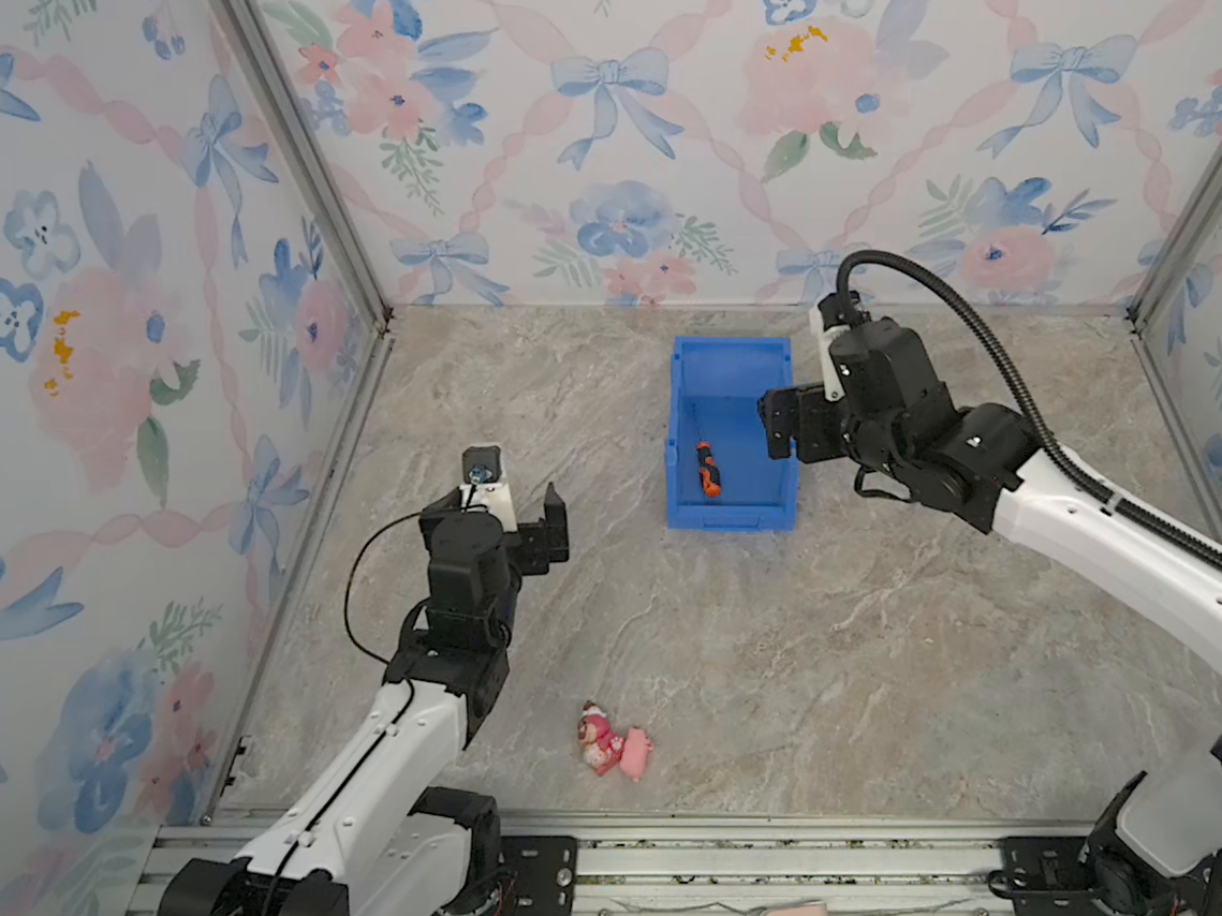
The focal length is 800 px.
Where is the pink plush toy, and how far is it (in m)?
(607, 752), 0.799 m
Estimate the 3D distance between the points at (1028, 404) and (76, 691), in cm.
78.7
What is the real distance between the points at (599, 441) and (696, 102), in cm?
45.5
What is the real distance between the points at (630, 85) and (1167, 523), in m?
0.772
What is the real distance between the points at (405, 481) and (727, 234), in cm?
55.6
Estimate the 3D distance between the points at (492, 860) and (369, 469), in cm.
54.0
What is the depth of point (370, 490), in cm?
102.9
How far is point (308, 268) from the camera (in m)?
1.078
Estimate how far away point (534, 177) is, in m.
1.077
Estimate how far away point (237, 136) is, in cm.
91.2
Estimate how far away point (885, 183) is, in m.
1.093
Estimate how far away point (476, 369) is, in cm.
115.5
